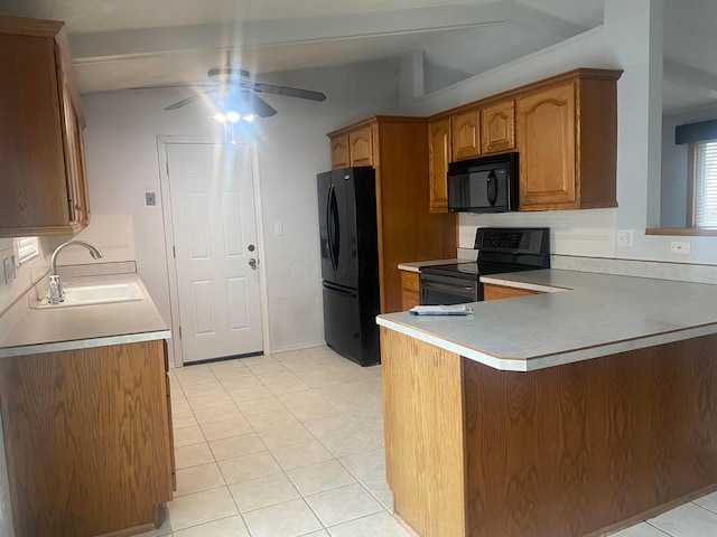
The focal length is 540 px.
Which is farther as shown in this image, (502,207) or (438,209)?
(438,209)

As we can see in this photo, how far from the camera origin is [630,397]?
6.80 feet

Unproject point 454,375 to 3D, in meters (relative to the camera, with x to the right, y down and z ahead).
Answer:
(0.31, 0.35, 1.76)

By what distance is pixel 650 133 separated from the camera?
9.97ft

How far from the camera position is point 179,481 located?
2.68 metres

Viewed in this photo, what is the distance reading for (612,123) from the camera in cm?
317

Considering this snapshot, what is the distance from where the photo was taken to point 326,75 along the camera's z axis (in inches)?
197

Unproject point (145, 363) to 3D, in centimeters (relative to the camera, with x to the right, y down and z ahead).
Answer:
(-86, 38, 216)

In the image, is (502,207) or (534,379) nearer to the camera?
(534,379)

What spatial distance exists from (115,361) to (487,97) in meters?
2.85

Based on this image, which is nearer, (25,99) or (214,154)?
(25,99)

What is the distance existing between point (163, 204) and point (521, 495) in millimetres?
3729

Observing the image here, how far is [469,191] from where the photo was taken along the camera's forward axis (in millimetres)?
3947

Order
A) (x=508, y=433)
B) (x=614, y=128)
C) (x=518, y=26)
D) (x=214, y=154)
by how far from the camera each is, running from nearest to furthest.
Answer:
(x=508, y=433)
(x=614, y=128)
(x=518, y=26)
(x=214, y=154)

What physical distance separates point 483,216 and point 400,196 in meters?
0.70

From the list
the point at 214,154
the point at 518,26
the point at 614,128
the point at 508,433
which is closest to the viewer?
the point at 508,433

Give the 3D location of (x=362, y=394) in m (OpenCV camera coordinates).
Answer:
(0.03, 0.90, 3.83)

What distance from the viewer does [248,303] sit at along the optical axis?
16.3ft

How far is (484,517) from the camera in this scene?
1799 millimetres

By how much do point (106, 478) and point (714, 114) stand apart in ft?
20.0

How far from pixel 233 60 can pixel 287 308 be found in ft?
7.36

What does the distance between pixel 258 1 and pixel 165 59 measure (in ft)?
2.94

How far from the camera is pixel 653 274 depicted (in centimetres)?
303
